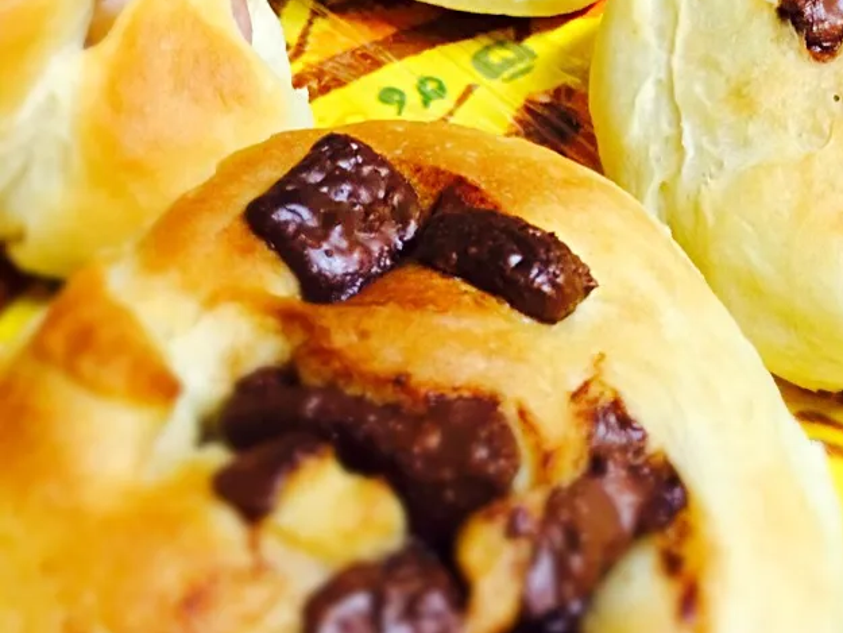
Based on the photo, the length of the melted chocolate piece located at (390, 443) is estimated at 27 millimetres.
